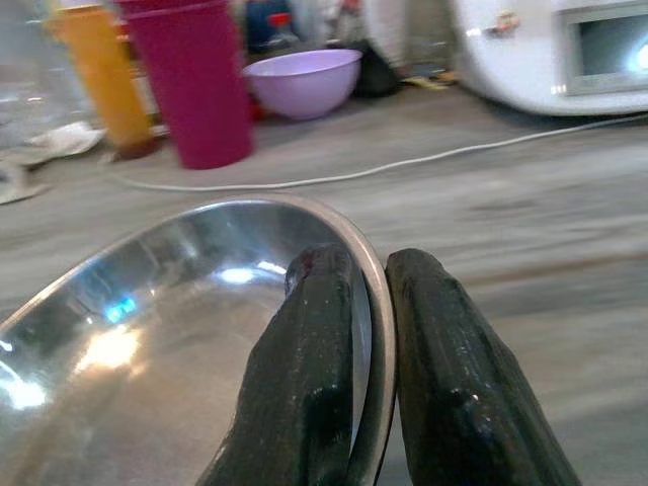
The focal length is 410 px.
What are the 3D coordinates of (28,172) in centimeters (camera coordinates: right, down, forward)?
(-30.9, -6.6, 43.0)

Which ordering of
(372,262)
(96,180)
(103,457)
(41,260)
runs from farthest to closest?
(96,180) > (41,260) > (103,457) > (372,262)

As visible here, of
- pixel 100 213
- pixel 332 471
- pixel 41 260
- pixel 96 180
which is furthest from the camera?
pixel 96 180

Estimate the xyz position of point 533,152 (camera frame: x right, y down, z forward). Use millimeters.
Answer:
(166, -66, 323)

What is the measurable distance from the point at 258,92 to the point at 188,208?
1.064 feet

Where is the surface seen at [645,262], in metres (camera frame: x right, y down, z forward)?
(0.160, 0.014, 0.203)

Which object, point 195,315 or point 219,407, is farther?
point 195,315

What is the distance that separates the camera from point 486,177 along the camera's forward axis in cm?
29.9

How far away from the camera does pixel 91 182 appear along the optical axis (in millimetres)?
388

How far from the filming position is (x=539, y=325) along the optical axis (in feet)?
0.580

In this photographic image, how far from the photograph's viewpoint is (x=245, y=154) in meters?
0.394

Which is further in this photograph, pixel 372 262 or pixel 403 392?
pixel 372 262

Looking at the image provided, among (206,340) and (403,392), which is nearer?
(403,392)

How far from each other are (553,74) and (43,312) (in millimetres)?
397

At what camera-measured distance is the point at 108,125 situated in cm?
43.9

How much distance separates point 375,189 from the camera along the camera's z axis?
0.996 feet

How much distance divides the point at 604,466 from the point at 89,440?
170 millimetres

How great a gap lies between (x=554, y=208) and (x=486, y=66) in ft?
0.560

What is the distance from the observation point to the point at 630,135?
328mm

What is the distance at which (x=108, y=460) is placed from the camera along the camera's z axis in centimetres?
13.6

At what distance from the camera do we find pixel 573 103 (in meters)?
0.344

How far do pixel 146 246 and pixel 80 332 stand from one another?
0.044m

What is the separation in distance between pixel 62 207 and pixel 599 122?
0.469m
